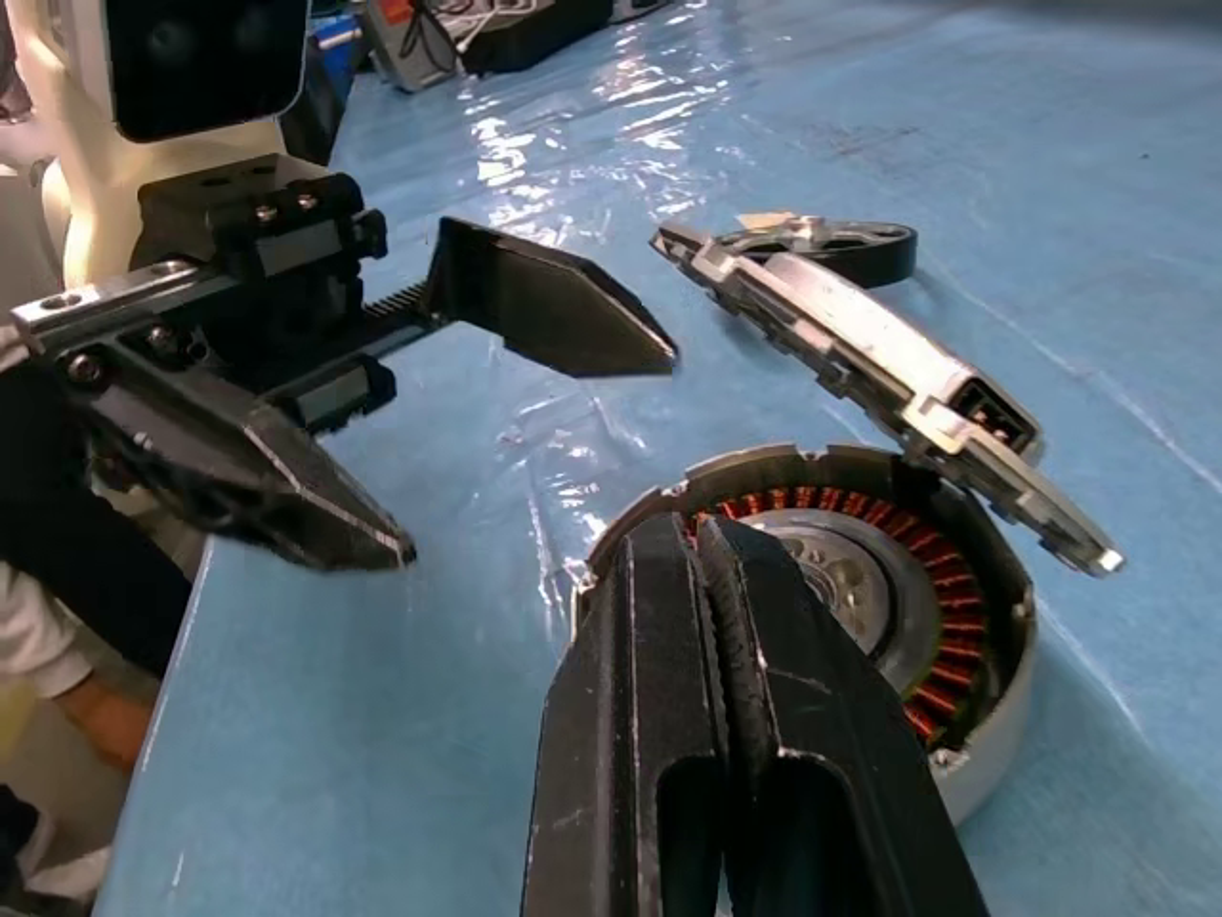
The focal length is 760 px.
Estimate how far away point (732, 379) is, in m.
0.291
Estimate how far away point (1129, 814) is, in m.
0.143
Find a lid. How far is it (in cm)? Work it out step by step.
Location: (957, 425)
Opposite edges: (873, 420), (930, 340)
Span in pixels = √((930 - 873)² + (420 - 340)²) = 98 px
True span ≈ 1.6 cm
Depth = focal length × true span / span in pixels = 760 × 1.6 / 98 = 12.4 cm
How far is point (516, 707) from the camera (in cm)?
20.0
